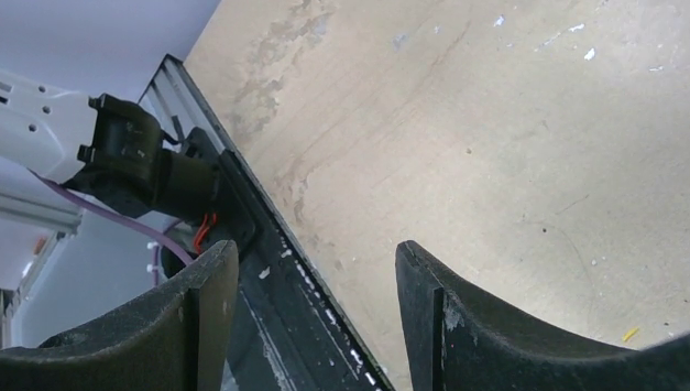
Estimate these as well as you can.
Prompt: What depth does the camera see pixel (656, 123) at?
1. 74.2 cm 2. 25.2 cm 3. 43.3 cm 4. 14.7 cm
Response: 2. 25.2 cm

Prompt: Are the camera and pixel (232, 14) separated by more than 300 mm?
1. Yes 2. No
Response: 1. Yes

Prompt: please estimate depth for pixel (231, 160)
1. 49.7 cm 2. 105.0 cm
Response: 1. 49.7 cm

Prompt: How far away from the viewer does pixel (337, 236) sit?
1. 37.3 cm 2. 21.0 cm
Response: 1. 37.3 cm

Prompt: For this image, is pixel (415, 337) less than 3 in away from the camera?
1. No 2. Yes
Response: 1. No

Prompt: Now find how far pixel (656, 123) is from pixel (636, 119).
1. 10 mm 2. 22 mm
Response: 1. 10 mm

